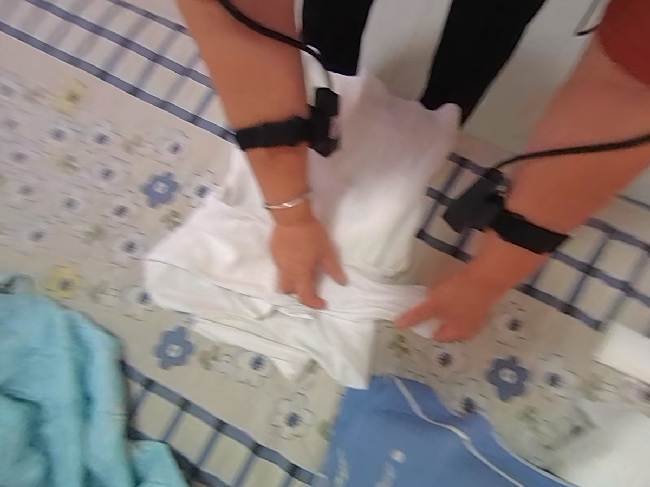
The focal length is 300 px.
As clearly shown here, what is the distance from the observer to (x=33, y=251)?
0.456m

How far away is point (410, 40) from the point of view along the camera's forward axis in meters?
1.080

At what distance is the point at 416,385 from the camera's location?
424 millimetres

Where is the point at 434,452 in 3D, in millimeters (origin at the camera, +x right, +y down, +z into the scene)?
(134, 255, 376)

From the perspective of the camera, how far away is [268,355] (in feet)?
1.345

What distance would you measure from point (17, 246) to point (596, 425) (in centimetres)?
85.5

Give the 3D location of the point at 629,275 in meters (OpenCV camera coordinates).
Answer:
(0.433, 0.045, 0.440)

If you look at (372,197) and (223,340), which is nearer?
(223,340)

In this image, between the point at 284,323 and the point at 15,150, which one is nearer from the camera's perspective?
the point at 284,323

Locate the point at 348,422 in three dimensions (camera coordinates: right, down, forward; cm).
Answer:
(3.1, 24.1, 41.2)

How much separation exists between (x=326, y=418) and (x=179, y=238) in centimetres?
33.1

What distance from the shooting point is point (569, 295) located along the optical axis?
439mm

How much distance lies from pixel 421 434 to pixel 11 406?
52.4 centimetres

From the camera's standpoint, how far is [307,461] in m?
0.412

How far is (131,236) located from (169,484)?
33.6cm

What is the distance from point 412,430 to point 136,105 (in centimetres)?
64.6

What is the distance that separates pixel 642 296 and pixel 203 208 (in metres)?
0.648

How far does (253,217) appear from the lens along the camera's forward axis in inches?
17.74

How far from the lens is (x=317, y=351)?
415 mm

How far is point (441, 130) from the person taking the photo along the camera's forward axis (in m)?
0.476

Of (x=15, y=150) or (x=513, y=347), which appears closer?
(x=513, y=347)
